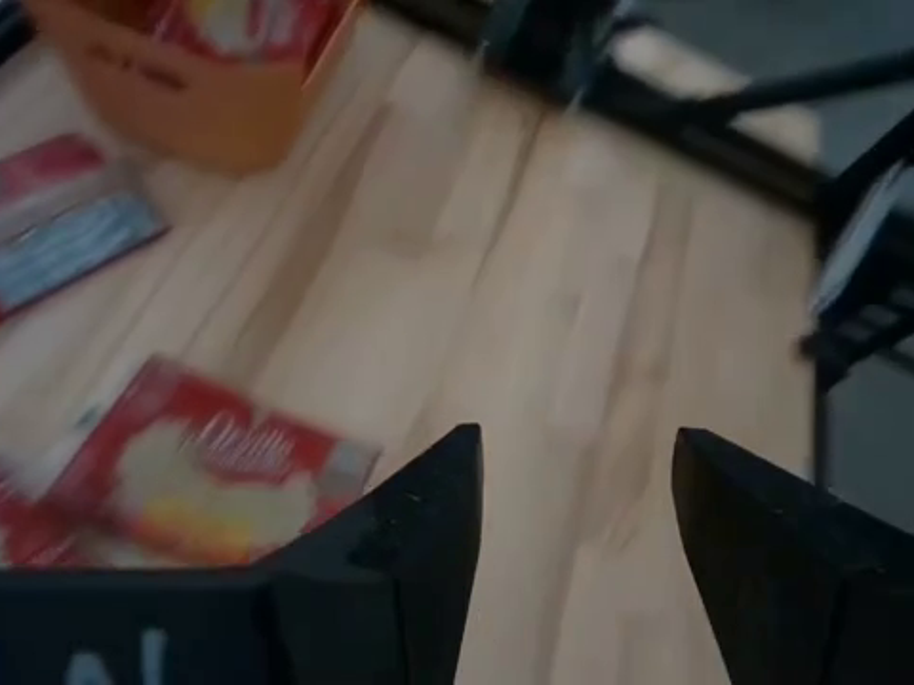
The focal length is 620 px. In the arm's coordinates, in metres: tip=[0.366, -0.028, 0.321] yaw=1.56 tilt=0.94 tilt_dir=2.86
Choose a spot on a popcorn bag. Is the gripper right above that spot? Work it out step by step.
Popcorn bag: at (200, 472)
Going straight down, the gripper lands at: (361, 642)
Offset right in the picture ≈ -0.112 m
Offset up in the picture ≈ 0.090 m
Picture right, in the arm's axes = (cos(yaw), sin(yaw)) = (cos(1.56), sin(1.56)) = (0.011, 1.000)
Picture up, in the arm's axes = (-sin(yaw), cos(yaw)) = (-1.000, 0.011)
Move = offset right × picture right + offset up × picture up = -0.112 × (0.011, 1.000) + 0.090 × (-1.000, 0.011) = (-0.091, -0.111) m
Goal = tip + move = (0.366, -0.028) + (-0.091, -0.111) = (0.275, -0.139) m
Length of the move = √((-0.091)² + (-0.111)²) = 0.144 m
Lined up (within 0.02 m)? 0.144 ≥ 0.02, so no
